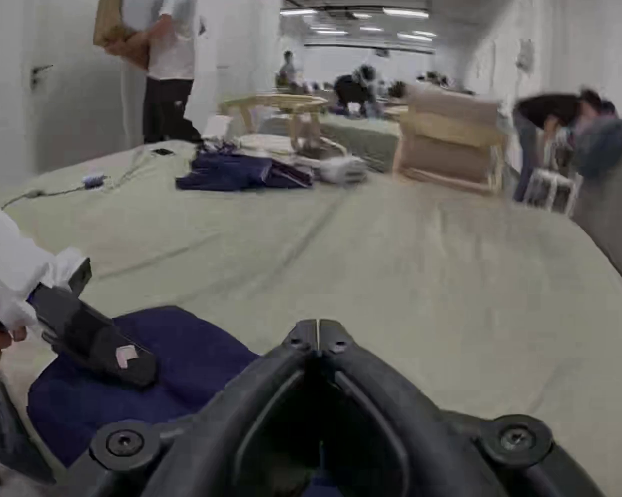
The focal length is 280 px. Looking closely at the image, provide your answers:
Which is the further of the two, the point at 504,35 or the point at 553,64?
the point at 504,35

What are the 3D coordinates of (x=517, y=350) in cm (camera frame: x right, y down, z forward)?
(29.0, 15.9, 32.4)

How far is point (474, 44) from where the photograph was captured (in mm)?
5174

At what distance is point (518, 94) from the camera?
2939 mm

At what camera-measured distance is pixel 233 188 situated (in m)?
0.754

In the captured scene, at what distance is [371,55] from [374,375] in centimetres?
792.9

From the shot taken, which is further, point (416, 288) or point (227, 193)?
point (227, 193)

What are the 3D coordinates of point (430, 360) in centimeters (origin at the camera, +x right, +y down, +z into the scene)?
(14.8, 14.6, 32.6)

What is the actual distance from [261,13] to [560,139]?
3.818 meters

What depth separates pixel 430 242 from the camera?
582 millimetres

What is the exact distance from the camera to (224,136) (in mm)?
978

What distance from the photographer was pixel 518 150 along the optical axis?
2968 millimetres

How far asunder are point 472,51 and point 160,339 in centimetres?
836.8

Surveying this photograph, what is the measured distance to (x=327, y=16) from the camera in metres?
5.834

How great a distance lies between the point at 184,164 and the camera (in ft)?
3.190

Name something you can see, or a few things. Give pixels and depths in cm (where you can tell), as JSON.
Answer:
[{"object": "shirt", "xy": [193, 343], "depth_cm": 30.9}, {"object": "person carrying boxes", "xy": [168, 34]}]

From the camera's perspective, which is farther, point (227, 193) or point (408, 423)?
point (227, 193)

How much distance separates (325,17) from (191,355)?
8403mm
